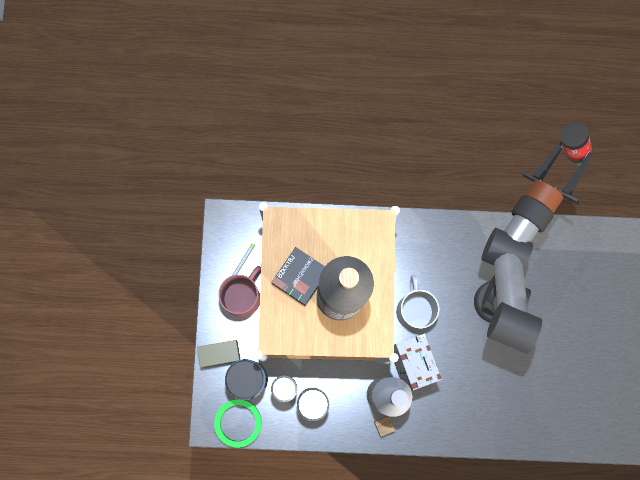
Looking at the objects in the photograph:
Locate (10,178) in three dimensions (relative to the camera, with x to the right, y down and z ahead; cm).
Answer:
(-98.5, -19.6, 270.7)

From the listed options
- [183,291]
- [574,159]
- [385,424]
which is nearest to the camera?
[574,159]

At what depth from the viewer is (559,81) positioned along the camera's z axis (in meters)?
2.796

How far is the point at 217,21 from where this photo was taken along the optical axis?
2805 mm

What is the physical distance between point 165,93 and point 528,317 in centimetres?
161.4

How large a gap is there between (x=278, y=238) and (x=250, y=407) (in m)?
0.422

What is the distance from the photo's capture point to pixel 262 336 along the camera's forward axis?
1.572 meters

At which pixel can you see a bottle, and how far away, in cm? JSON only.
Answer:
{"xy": [344, 287], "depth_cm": 129.1}

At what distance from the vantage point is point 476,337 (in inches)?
73.63

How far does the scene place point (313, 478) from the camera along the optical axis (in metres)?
2.578

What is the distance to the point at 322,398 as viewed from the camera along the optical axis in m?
1.722

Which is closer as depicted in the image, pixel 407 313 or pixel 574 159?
pixel 574 159

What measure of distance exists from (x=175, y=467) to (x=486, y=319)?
3.923ft

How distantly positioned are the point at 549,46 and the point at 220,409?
1.719 meters

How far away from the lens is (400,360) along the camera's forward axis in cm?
172.7

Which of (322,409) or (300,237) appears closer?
(300,237)

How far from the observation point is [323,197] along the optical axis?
107.00 inches

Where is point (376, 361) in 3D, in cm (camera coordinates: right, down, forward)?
(12.3, 26.3, 184.5)
